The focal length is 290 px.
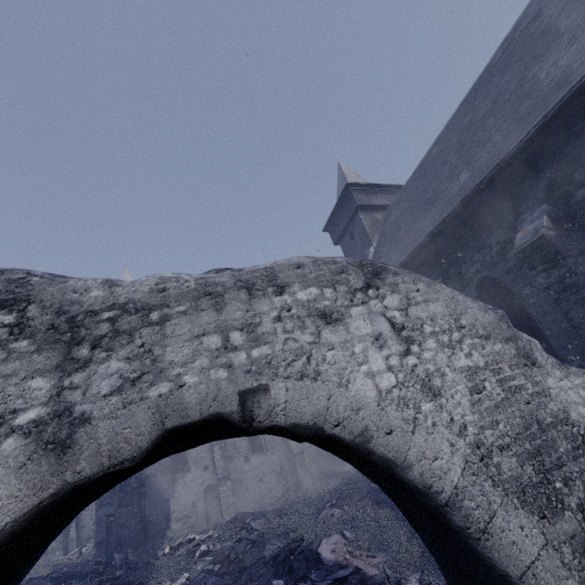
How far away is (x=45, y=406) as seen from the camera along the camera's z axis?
56.3 inches

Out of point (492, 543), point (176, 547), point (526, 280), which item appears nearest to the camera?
point (492, 543)

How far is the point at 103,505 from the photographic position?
656 inches

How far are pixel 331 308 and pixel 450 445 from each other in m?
0.99

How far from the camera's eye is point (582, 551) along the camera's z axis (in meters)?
1.40

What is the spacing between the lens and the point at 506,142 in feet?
24.2

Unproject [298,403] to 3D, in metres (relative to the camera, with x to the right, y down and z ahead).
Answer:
(0.03, 0.60, 1.57)

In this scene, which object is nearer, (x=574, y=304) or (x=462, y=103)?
(x=574, y=304)

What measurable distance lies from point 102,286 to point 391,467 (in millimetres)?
1936

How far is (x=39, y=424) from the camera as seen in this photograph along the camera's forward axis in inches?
54.1

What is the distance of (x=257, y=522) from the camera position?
11.6 m

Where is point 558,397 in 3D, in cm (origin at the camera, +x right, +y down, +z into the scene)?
(165, 65, 182)

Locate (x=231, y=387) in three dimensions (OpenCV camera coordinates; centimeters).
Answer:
(-33, 51, 157)

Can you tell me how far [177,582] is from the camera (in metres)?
7.57

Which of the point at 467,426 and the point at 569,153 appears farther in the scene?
the point at 569,153

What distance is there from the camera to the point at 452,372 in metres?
1.79

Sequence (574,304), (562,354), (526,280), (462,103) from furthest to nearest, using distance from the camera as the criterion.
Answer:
(462,103)
(526,280)
(562,354)
(574,304)

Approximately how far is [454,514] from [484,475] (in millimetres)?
254

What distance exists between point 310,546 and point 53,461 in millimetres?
7295

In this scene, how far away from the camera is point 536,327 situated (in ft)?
24.2

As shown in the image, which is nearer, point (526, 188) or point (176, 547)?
point (526, 188)

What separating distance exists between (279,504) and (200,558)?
4.66 meters

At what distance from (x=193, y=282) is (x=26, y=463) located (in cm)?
113
